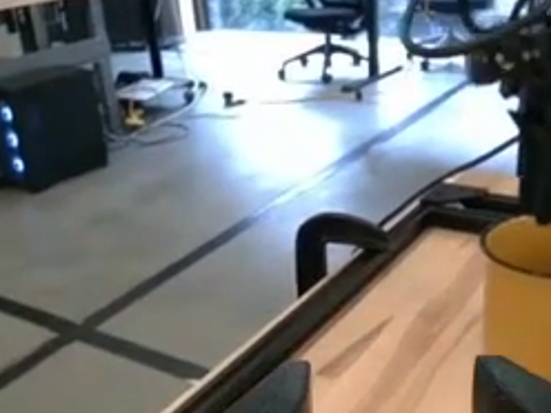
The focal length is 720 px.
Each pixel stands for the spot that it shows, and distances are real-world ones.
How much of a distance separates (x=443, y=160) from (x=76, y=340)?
1.986 metres

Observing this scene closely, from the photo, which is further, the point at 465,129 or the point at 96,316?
the point at 465,129

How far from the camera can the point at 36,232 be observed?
295.3 cm

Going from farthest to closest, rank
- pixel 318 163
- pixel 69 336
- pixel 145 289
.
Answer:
pixel 318 163, pixel 145 289, pixel 69 336

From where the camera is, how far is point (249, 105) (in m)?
4.508

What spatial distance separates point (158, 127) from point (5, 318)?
2.066m

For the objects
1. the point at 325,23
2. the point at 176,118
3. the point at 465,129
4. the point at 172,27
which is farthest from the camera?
the point at 172,27

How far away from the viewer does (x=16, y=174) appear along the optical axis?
3388mm

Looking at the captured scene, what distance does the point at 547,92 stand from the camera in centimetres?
49.4

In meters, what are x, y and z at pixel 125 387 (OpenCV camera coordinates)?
(-0.399, 0.485, 1.920)

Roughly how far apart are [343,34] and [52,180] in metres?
2.374

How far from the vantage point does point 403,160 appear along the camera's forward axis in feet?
11.353

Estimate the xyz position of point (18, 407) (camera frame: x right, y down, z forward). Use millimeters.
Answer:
(-667, 525, 1880)

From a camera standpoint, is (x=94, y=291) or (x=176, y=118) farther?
(x=176, y=118)

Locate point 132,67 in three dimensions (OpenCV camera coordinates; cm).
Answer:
(-97.4, -94.2, 510.4)

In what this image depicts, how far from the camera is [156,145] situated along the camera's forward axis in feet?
12.859

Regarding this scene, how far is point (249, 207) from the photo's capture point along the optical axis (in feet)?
9.985

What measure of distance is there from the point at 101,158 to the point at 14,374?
175.2 centimetres

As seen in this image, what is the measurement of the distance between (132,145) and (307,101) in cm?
117.8

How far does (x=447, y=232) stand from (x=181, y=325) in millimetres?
1529

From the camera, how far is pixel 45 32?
3.909 meters

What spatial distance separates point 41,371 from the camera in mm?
2027

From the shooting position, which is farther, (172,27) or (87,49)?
(172,27)
